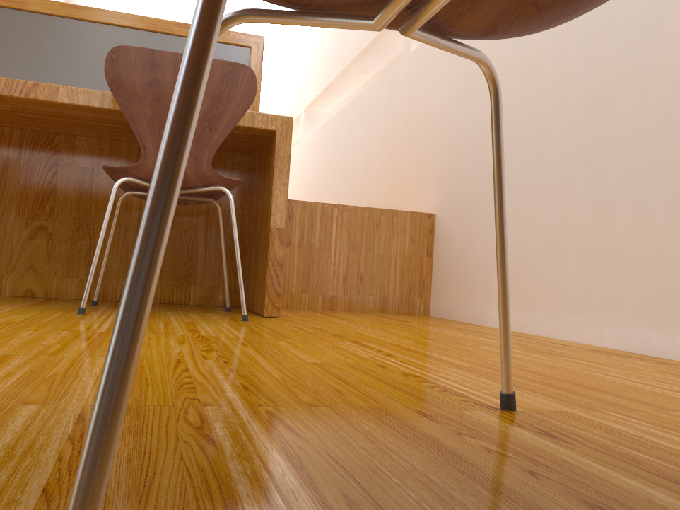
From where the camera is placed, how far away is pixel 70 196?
212cm

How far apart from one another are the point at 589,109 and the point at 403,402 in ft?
4.25

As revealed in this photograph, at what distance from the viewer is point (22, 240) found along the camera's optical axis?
6.81 feet

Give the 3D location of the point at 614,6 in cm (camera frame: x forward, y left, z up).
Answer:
(162, -71, 64)

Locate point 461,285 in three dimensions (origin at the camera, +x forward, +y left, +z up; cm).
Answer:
(231, -44, -11)

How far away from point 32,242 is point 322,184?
2458mm

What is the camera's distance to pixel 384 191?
10.3 feet

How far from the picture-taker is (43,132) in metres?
2.10

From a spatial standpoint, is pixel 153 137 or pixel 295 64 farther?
pixel 295 64

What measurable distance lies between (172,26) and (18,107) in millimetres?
702

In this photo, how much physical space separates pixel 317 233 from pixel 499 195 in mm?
1777

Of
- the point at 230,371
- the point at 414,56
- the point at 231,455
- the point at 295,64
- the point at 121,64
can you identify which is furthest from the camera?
the point at 295,64

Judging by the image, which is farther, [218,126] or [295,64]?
[295,64]

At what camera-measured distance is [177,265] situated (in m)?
2.22

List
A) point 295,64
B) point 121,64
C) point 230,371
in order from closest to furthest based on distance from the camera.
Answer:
1. point 230,371
2. point 121,64
3. point 295,64

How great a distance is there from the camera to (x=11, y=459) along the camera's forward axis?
0.40m

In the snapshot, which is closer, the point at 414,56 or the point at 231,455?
the point at 231,455

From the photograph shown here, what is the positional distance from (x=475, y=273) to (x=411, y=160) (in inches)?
32.2

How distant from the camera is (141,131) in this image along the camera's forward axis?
5.31 ft

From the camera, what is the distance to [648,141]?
4.85 feet

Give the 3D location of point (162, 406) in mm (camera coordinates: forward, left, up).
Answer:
(588, 167, -142)

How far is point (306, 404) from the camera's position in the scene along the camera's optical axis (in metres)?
0.64

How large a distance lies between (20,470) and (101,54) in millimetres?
2104
